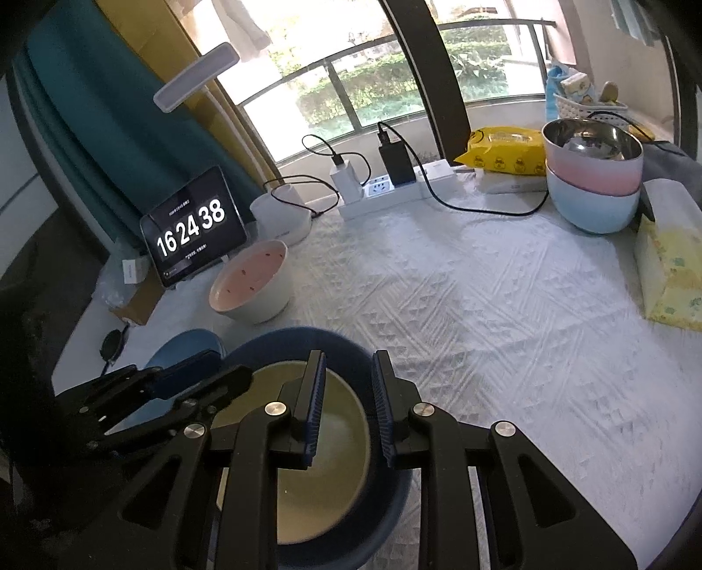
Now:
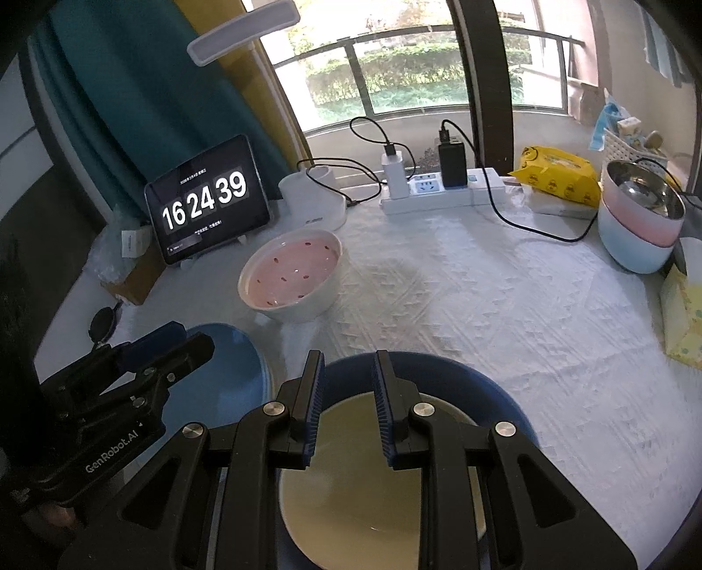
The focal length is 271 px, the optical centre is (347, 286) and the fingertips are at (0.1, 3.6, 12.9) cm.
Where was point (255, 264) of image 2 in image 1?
[225, 276]
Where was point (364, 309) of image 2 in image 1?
[314, 306]
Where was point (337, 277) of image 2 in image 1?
[287, 280]
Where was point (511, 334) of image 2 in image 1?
[447, 314]
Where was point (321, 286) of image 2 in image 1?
[266, 288]
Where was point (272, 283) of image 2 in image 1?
[241, 292]
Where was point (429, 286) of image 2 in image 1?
[372, 279]
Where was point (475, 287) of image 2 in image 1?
[416, 274]
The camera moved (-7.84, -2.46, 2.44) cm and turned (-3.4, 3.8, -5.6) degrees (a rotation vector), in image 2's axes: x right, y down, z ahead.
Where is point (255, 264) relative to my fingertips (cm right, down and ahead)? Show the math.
Same point in image 1: (225, 276)
Lens distortion: too large to triangulate
Depth by eye ≈ 30.8 cm
Right of the camera ≈ -10.9 cm
Down from the camera ≈ -2.7 cm
Offset = (right, down, depth) − fingertips = (-10.9, -2.7, 30.8) − (0.1, 3.6, 12.9) = (-11.0, -6.3, 17.9) cm
Is that point where the fingertips would close? no
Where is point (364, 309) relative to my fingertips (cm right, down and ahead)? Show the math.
Same point in image 1: (314, 306)
Lens distortion: small
Without the rotation = (314, 306) rotated by (3.4, -3.8, 5.6) degrees = (295, 286)
Shift in x = 295 − 364 = -69 px
Pixels from centre = 295 − 347 = -52 px
Depth = (focal length × move right − pixels from centre × move ahead) ÷ shift = (271 × (-7.84) − (-52) × 2.44) ÷ (-69) = (-2124.64 − (-126.88)) ÷ (-69) = -1997.76 ÷ (-69) = 29.0 cm
Right of the camera = (x − centre x) × depth ÷ focal length = (364 − 347) × 29.0 ÷ 271 = 1.8 cm
Down from the camera = (y − centre y) × depth ÷ focal length = (309 − 286) × 29.0 ÷ 271 = 2.5 cm
Offset = (right, down, depth) − fingertips = (1.8, 2.5, 29.0) − (0.1, 3.6, 12.9) = (1.7, -1.1, 16.1) cm
Is that point where the fingertips would close? no
